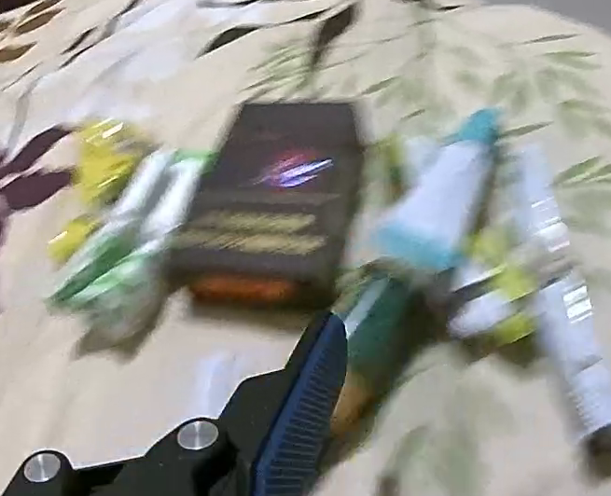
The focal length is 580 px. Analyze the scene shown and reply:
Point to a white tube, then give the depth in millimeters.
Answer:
(574, 345), 141 millimeters

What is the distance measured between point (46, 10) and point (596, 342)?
0.550m

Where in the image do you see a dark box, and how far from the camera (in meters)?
(270, 205), 0.197 meters

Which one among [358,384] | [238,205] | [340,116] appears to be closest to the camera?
[358,384]

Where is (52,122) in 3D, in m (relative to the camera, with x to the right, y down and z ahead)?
(-0.150, -0.064, 0.304)

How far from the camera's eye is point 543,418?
147mm

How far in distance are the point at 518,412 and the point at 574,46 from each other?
7.82 inches

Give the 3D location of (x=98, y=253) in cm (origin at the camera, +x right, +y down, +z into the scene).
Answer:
(-7.5, 0.4, 19.7)

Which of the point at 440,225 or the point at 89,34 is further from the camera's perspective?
the point at 89,34

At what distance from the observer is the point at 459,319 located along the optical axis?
16.1 cm

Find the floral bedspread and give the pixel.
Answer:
(14, 392)

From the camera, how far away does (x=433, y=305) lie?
0.585 ft

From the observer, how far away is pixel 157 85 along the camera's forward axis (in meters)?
0.306

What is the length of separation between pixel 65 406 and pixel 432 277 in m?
0.137

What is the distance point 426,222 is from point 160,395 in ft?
0.343

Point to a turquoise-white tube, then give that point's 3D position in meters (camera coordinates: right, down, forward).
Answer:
(443, 196), at (0.043, -0.016, 0.175)

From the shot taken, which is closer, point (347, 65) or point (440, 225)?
point (440, 225)

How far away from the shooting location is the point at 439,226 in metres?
0.166

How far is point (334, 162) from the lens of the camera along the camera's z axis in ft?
0.672

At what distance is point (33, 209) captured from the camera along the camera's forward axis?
0.846 feet

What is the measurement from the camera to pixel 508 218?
0.195 meters
